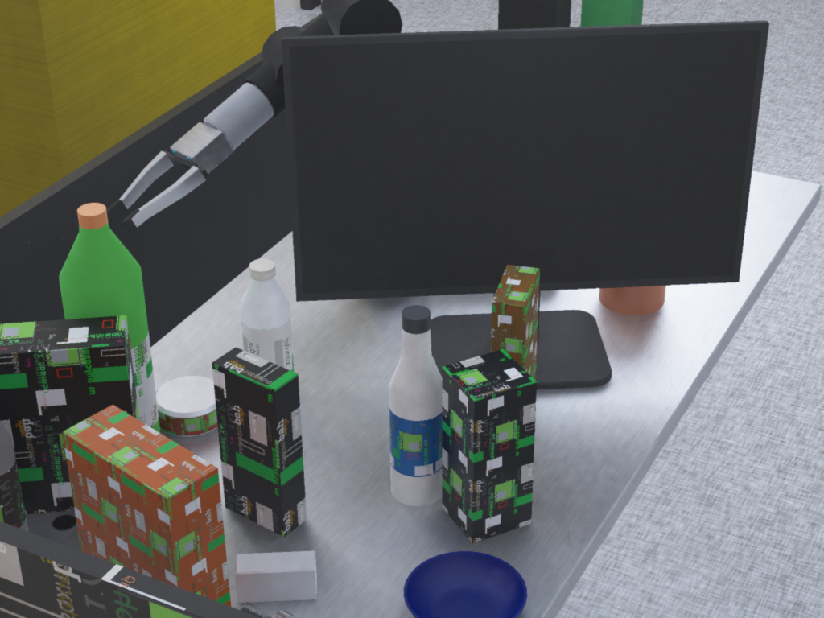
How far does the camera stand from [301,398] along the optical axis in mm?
1870

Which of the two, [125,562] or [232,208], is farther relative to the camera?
[232,208]

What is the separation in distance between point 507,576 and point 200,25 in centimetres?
183.1

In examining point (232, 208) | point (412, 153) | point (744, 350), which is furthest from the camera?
point (744, 350)

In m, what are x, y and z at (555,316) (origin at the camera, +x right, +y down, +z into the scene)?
(0.187, 0.010, 2.006)

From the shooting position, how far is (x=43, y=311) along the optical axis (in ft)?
6.880

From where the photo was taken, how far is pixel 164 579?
1.439 meters

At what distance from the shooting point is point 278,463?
1597 mm

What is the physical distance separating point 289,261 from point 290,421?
0.598m

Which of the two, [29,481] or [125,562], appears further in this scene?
[29,481]

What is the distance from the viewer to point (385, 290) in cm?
188.5

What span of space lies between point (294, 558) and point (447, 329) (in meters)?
0.508

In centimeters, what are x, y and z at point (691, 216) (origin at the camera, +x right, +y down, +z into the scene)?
(33.8, -11.1, 186.0)

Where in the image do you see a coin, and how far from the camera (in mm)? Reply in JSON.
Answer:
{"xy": [64, 522], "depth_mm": 1670}

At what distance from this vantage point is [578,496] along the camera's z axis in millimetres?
1703

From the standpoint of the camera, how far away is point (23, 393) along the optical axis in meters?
1.604

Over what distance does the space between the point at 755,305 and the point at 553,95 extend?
158.7 centimetres

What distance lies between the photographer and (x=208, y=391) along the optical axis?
182.3cm

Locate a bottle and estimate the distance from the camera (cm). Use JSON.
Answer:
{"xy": [266, 316], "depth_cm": 180.0}
